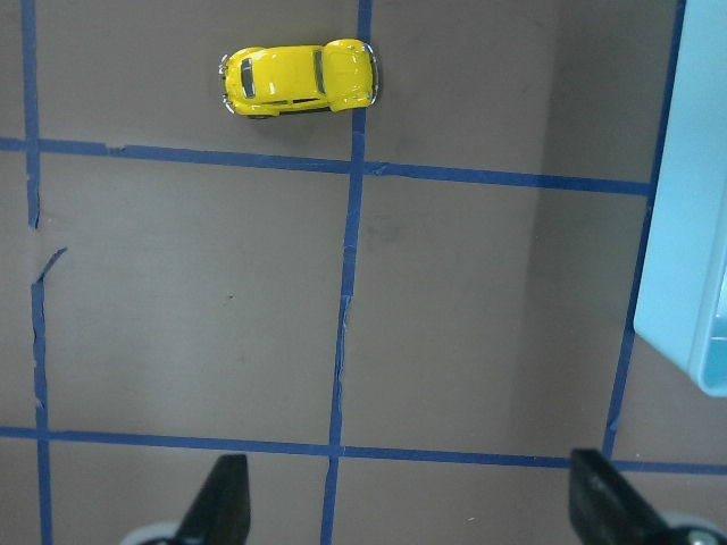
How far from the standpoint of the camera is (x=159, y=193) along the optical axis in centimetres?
40.7

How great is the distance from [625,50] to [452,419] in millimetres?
325

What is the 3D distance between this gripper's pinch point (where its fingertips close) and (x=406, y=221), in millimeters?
276

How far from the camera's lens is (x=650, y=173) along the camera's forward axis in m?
0.416

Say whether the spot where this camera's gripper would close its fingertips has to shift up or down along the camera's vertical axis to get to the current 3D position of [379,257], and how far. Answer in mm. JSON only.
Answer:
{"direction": "up", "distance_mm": 69}

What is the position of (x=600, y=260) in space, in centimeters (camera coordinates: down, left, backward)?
(-0.7, -18.8, -42.9)

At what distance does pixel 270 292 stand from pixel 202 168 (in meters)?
0.110

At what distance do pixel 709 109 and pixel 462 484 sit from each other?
0.351 meters

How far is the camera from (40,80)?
1.272ft

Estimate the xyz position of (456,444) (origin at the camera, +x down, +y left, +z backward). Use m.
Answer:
(0.153, -0.074, -0.456)

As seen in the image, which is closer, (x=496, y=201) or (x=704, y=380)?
(x=704, y=380)

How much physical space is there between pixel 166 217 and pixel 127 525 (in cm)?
27.7

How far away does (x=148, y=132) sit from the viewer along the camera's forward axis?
39.8cm

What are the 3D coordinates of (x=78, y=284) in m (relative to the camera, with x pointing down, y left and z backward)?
(0.012, 0.232, -0.418)

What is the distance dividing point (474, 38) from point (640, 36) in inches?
4.99

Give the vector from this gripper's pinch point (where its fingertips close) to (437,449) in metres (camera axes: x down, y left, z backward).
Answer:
(0.096, -0.048, -0.296)

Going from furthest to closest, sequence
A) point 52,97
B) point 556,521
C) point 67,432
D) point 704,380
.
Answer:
point 556,521, point 67,432, point 52,97, point 704,380

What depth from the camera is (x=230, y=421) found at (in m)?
0.445

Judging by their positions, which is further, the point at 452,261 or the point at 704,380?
the point at 452,261

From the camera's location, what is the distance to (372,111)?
1.319ft

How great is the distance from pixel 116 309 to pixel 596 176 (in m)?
0.398

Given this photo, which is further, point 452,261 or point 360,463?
point 360,463

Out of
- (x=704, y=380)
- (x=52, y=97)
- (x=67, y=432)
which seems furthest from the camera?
(x=67, y=432)

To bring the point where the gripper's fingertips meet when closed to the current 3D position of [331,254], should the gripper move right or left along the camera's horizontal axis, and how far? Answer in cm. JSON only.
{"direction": "left", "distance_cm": 4.2}

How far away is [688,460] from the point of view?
0.467 m

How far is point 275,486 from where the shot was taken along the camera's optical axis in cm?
45.8

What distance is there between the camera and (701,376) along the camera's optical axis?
1.119 feet
